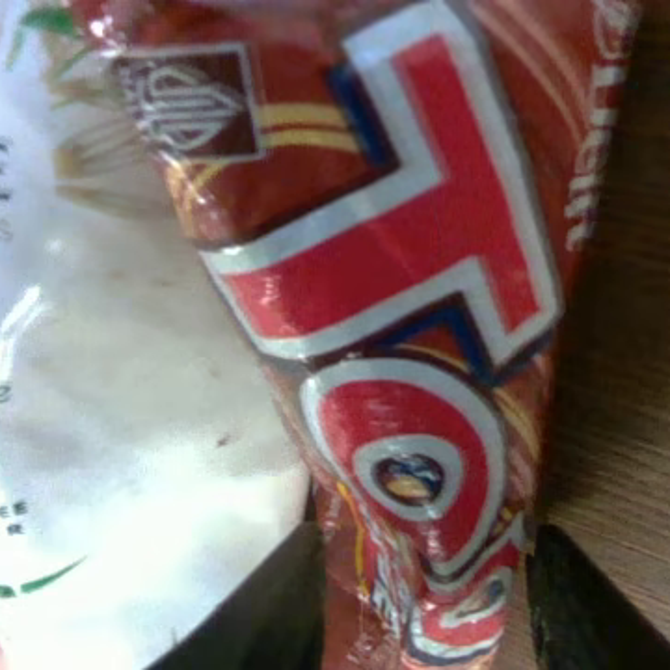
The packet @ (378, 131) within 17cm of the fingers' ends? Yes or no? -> yes
